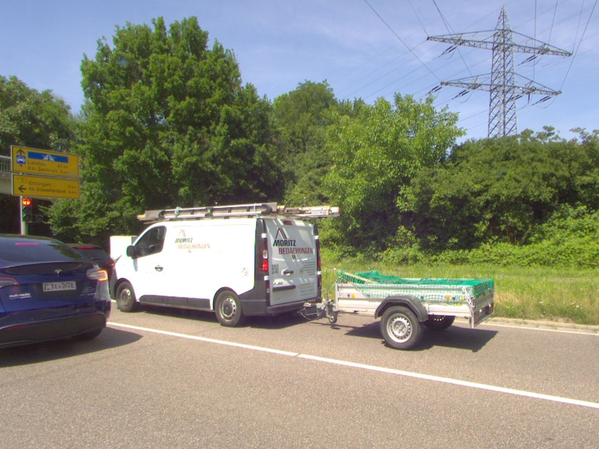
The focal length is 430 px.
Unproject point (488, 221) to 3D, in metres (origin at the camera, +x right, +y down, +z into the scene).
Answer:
(7.94, -0.13, 17.34)

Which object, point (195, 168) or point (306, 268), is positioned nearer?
point (306, 268)

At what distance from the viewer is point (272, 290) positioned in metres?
7.42

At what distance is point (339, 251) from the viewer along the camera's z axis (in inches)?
876

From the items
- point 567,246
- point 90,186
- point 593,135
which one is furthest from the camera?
point 90,186

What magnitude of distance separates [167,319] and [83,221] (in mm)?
25625

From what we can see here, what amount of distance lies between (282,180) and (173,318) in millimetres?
19896

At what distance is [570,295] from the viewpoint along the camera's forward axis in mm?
8322

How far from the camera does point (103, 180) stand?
89.8 ft

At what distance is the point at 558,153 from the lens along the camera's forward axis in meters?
17.2

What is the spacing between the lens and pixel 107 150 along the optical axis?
27.1m

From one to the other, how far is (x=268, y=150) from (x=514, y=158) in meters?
14.1

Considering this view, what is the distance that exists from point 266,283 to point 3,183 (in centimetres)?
3173

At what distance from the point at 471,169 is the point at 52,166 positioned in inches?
813

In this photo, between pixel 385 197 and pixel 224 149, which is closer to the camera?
pixel 385 197

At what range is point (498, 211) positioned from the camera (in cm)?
1781

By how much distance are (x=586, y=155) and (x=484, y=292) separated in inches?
575

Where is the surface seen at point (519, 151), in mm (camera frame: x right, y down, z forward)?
(9522, -3030, 17836)

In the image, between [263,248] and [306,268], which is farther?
[306,268]

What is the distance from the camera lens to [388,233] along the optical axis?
64.8 ft

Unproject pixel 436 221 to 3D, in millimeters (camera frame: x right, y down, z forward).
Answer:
(5989, -105, 18159)

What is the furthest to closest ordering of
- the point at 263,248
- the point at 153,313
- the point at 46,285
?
the point at 153,313, the point at 263,248, the point at 46,285

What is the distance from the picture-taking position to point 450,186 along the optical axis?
16937 millimetres
